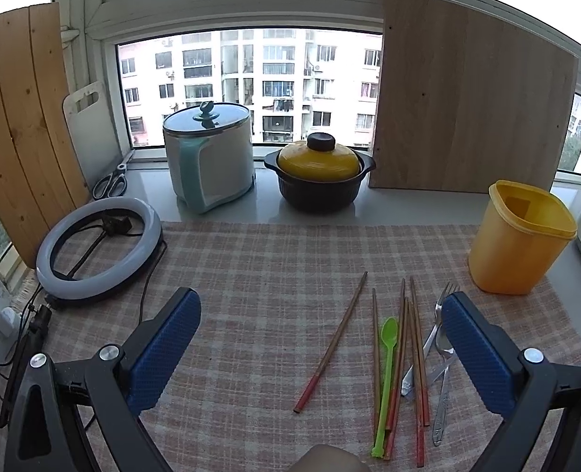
Relative to the camera, the spot at pixel [523, 101] sits at a depth of 44 cm.
Of the two, the spot at pixel [472, 32] and the spot at pixel [450, 172], the one nearest the camera is the spot at pixel [472, 32].
Along the optical axis, the spot at pixel [295, 228] is offset behind the spot at pixel [286, 423] by 23 cm.
The range from the camera to the spot at pixel [411, 451] is 22 cm.
The depth of the spot at pixel [197, 15] is 42 cm.
The 3D distance between the spot at pixel [472, 32] and the spot at pixel [411, 451] comes to 68 cm.
